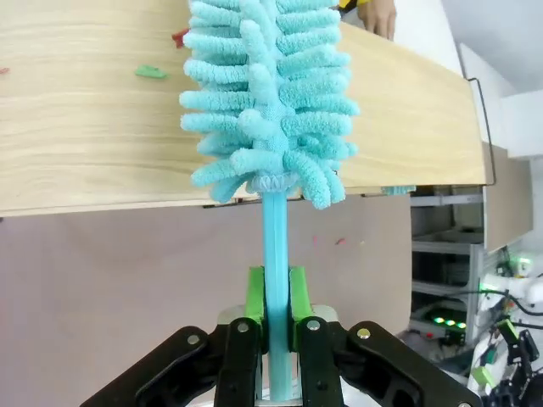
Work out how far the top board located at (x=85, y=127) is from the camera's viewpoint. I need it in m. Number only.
0.187

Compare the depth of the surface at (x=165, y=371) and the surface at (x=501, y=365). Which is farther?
surface at (x=501, y=365)

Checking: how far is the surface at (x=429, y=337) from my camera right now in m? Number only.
2.017

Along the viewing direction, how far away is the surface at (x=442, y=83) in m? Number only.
0.401

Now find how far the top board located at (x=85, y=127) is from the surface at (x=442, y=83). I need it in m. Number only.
0.473

